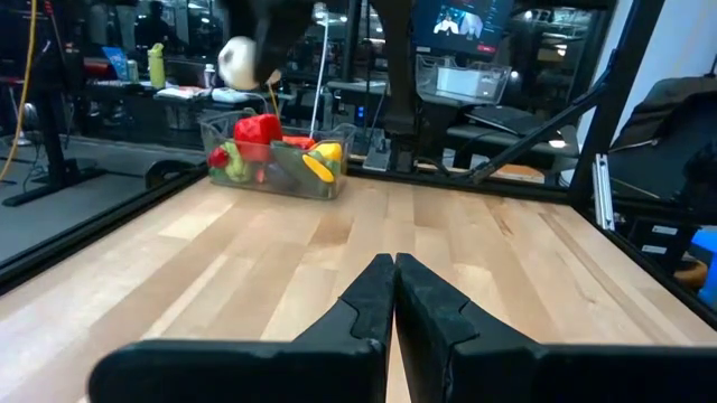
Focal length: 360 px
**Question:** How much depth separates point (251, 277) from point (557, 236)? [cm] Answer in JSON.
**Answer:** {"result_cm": 18.6}

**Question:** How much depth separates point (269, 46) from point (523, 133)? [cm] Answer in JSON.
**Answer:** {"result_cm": 67.8}

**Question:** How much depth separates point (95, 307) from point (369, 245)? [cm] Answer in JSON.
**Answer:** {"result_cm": 16.5}

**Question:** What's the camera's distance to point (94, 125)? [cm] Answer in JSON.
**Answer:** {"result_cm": 345.3}

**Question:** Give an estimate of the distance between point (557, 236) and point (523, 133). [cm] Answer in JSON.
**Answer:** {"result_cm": 52.1}

